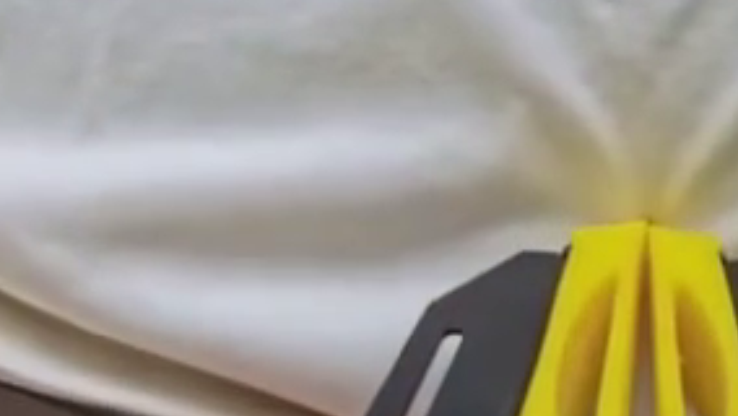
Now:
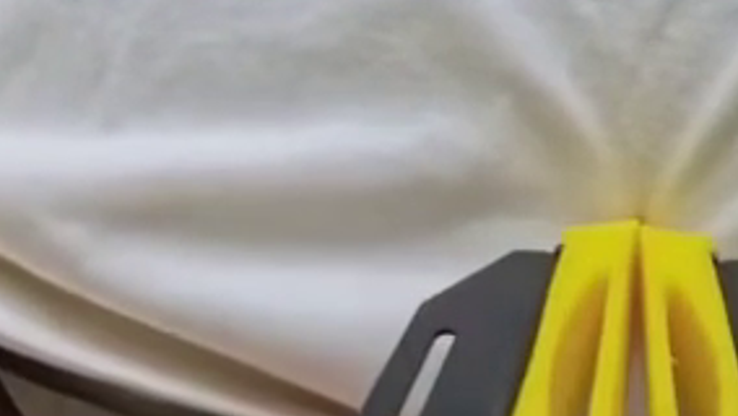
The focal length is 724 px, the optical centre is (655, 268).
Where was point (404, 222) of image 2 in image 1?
[411, 237]
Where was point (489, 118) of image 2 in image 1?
[499, 125]
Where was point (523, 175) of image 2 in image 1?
[533, 181]
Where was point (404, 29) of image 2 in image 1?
[407, 32]
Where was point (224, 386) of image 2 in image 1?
[223, 407]
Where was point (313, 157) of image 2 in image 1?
[311, 167]
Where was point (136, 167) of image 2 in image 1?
[119, 178]
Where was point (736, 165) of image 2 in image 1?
out of view
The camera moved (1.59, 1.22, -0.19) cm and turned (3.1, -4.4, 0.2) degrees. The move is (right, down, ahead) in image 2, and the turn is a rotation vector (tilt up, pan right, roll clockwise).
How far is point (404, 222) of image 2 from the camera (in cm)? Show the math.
Match in image 1: (411, 237)
Lens distortion: too large to triangulate
Depth ≈ 16.1 cm
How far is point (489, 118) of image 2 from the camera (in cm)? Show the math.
Match in image 1: (499, 125)
Lens distortion: small
With the camera's turn undone = (499, 125) rotated by (-3.1, 4.4, -0.2) degrees = (557, 167)
Parallax in x = 557 - 489 = 68 px
Pixels from centre = 557 - 655 = -98 px
Depth = (focal length * move right - pixels from centre * move ahead) / parallax = (724 * 1.59 - (-98) * (-0.19)) / 68 = (1151.16 - 18.62) / 68 = 1132.54 / 68 = 16.7 cm
